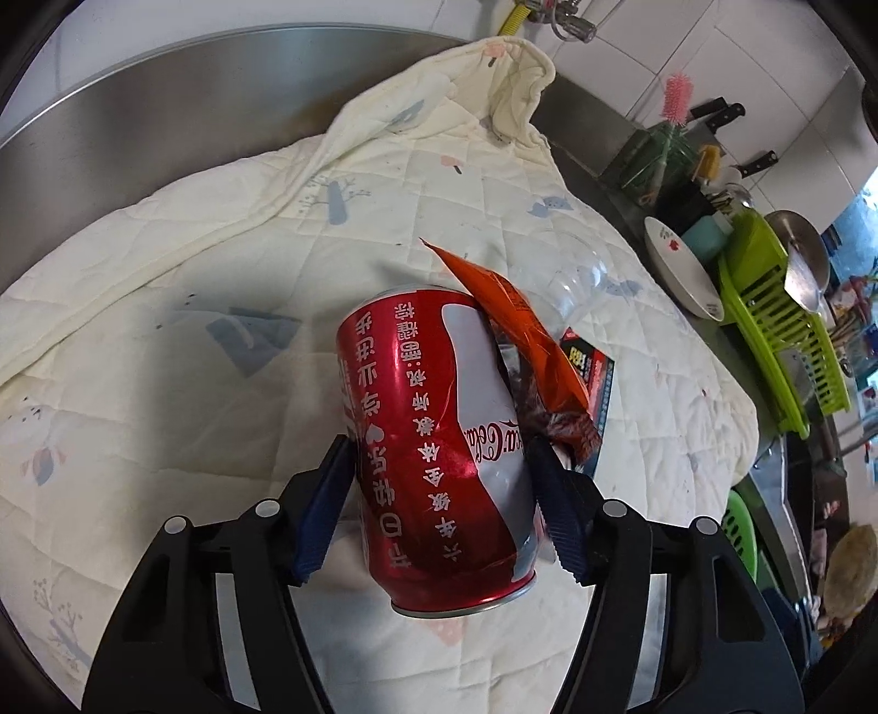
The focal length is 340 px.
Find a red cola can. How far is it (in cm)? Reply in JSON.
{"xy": [449, 536], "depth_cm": 8.5}
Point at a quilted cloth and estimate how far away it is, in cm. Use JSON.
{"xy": [169, 373], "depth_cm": 12.2}
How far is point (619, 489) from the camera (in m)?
0.18
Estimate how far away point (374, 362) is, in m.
0.11
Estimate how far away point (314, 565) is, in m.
0.07
